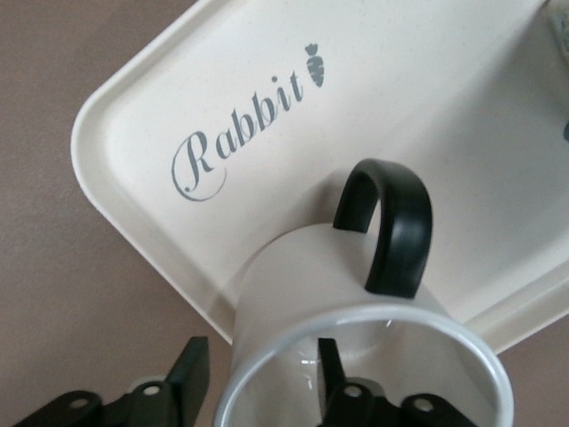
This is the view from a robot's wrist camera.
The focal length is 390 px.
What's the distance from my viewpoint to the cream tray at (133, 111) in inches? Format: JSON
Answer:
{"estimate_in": 6.5}
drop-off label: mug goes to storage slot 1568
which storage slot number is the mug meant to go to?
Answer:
slot 1568
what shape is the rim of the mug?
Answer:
the rim of the mug is round.
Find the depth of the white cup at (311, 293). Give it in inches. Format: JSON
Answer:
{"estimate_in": 4.7}
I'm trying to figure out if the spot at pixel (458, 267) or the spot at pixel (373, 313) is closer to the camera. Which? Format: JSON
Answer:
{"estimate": "spot at pixel (373, 313)"}
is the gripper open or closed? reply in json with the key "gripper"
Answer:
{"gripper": "open"}
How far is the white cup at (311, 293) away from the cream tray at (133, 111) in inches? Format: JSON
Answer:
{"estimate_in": 4.3}
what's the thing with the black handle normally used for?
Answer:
holding drinks
